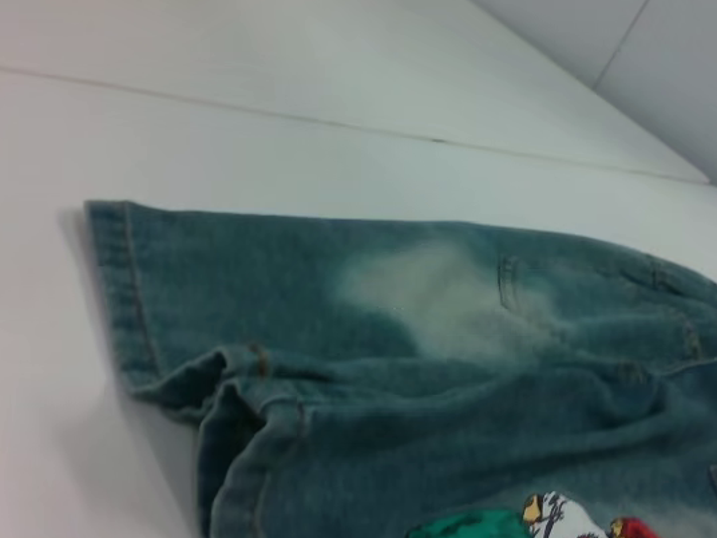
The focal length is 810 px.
- How much farther into the scene does pixel column 637, row 328 lie than pixel column 289, row 423? Reply in plain English.
- Approximately 25.1 centimetres.
- Does pixel column 244, row 141 or pixel column 462, row 7 sit farther from the camera? Reply in plain English.
- I think pixel column 462, row 7.
- If you measured straight from pixel column 462, row 7 to pixel column 637, row 328 with a ruler, what would you get? Reply in plain English.
- About 86.8 centimetres, straight-line.
- What's the distance from my viewpoint to pixel column 4, row 245? Reply in plain English.
- About 33.0 centimetres from the camera.
- Estimate the depth separation of pixel column 179, row 107 relative to pixel column 23, row 225. Reply in plain English.
- Estimated 16.9 centimetres.
- Please determine how far apart pixel column 23, row 225 and pixel column 244, row 141 are. Reply in plain English.
- Approximately 19.1 centimetres.
- Please estimate how far pixel column 179, row 107 lies from pixel column 4, row 245. Reply in plain English.
- 20.9 centimetres or so.
